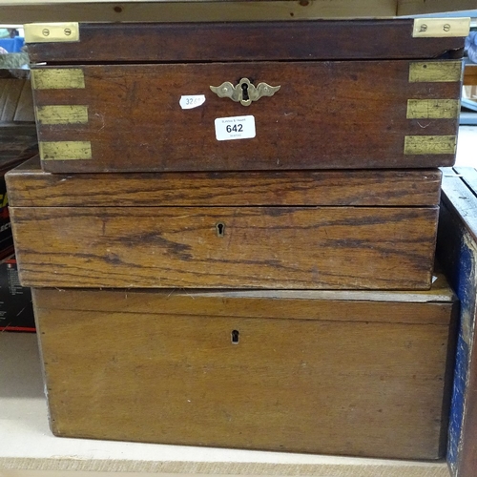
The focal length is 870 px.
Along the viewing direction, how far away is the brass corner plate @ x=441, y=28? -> The estimated depth of the brass corner plate @ x=441, y=28 from the camera is 32 in.
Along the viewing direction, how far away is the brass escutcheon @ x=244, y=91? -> The estimated depth of the brass escutcheon @ x=244, y=91 from the camera is 33 in.
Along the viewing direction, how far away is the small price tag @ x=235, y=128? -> The estimated depth of the small price tag @ x=235, y=128 from the camera is 33 in.
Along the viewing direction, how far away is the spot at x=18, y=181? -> The estimated depth of the spot at x=18, y=181 from the camera is 35 in.
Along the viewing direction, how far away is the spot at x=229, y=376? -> The estimated depth of the spot at x=229, y=376 from the camera is 37 in.
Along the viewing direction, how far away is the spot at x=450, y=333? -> The estimated depth of the spot at x=450, y=333 from the camera is 35 in.
